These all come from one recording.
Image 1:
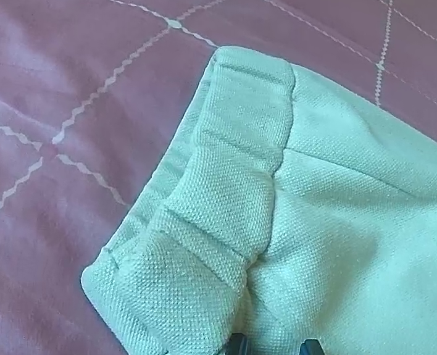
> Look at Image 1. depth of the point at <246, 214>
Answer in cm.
15.7
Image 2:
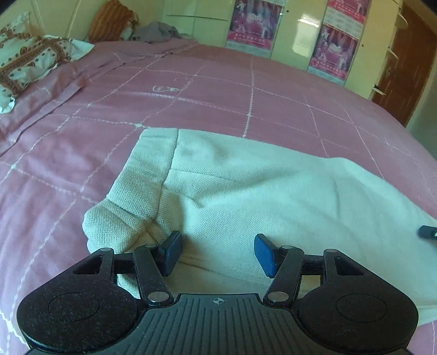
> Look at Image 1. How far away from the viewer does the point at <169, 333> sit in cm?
13.3
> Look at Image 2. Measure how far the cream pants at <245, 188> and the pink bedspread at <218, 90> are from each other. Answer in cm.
32.0
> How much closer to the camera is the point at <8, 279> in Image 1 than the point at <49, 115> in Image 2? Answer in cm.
12.6
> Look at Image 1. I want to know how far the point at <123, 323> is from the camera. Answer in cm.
14.0
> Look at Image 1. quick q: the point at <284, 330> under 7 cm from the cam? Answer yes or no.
No
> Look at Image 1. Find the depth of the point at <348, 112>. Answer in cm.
20.7
